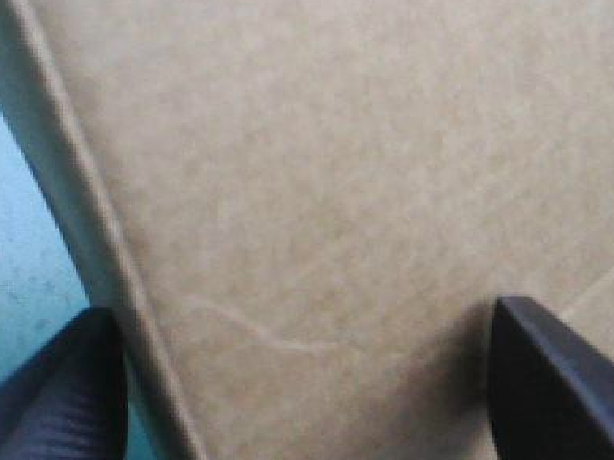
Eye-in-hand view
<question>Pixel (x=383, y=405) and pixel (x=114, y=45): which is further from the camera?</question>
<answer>pixel (x=383, y=405)</answer>
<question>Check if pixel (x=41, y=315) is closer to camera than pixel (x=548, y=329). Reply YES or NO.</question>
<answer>NO</answer>
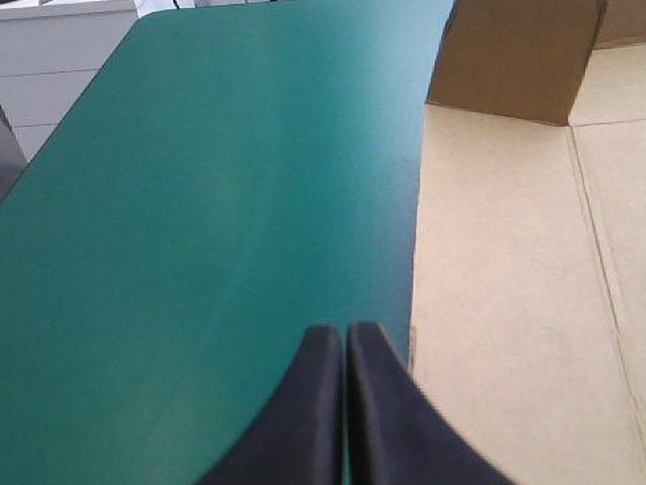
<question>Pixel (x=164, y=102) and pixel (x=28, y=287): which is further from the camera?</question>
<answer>pixel (x=164, y=102)</answer>
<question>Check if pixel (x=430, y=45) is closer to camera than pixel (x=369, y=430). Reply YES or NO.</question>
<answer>NO</answer>
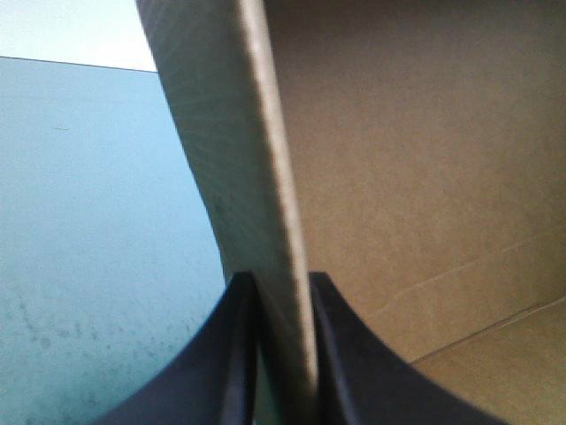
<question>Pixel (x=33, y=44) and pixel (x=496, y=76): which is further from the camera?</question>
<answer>pixel (x=33, y=44)</answer>
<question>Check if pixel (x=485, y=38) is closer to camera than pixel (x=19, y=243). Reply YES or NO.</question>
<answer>YES</answer>
